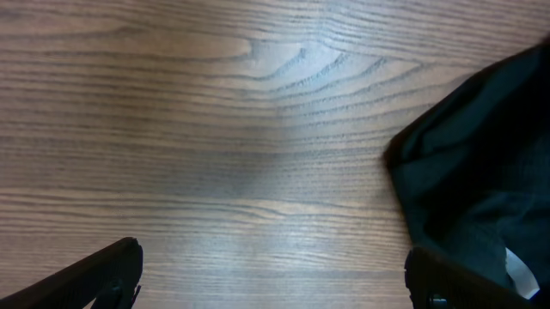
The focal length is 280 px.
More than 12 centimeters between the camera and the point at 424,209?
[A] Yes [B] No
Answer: [A]
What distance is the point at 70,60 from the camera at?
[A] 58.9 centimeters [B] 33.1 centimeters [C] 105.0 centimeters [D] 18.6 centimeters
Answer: [D]
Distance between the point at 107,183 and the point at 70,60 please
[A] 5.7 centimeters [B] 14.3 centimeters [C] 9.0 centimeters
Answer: [C]
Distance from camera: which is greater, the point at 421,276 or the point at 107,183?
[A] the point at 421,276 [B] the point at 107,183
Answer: [B]
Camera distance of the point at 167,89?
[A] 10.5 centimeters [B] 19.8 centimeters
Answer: [B]
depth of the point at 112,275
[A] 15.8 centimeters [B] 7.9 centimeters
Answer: [B]
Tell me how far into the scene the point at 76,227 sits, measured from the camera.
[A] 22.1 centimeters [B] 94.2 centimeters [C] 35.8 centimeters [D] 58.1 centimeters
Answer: [A]
